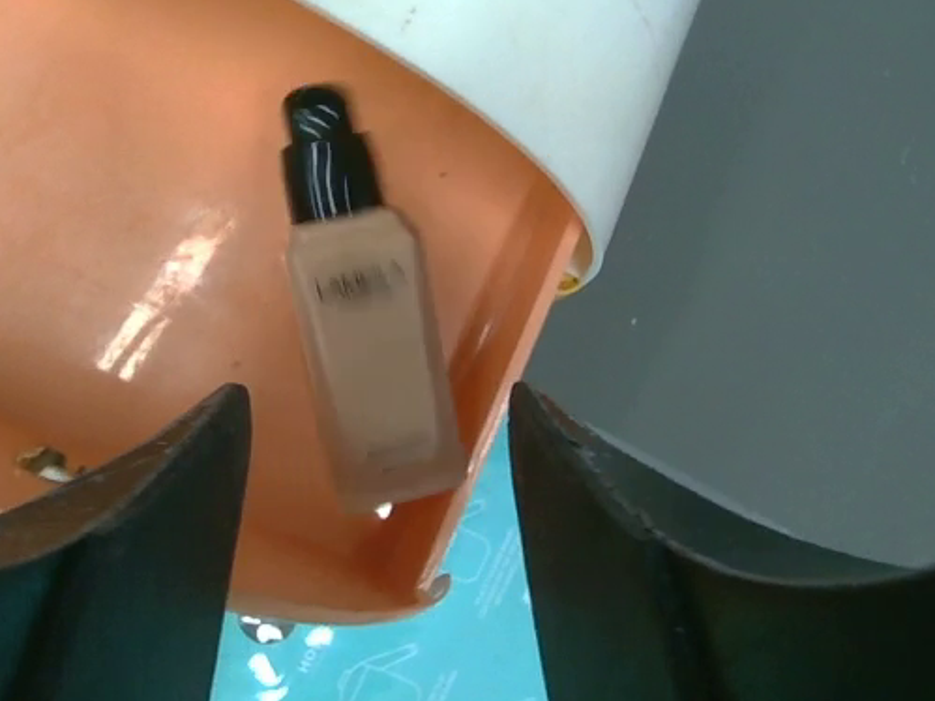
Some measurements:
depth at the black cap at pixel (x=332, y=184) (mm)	189
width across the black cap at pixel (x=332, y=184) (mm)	22
